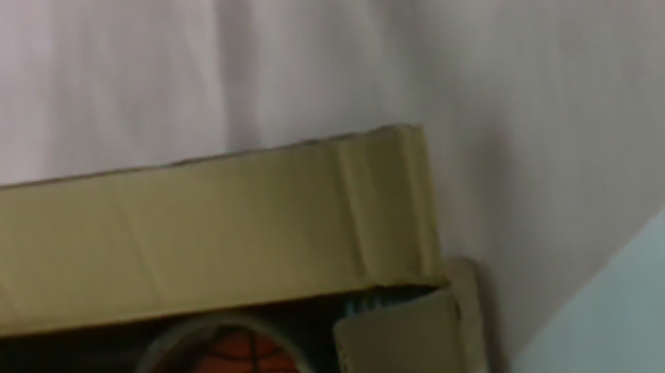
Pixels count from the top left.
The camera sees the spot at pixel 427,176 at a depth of 27.6 centimetres.
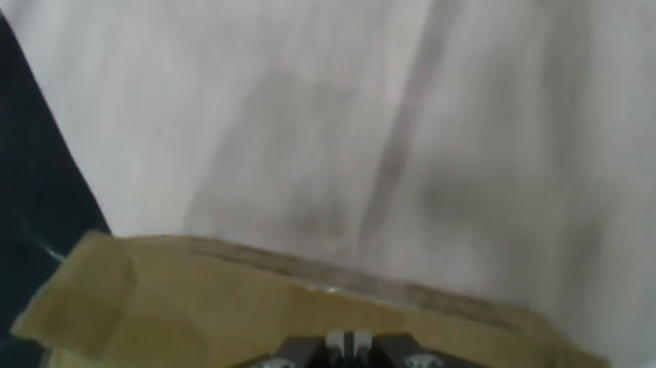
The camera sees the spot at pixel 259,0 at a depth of 44.2 centimetres.
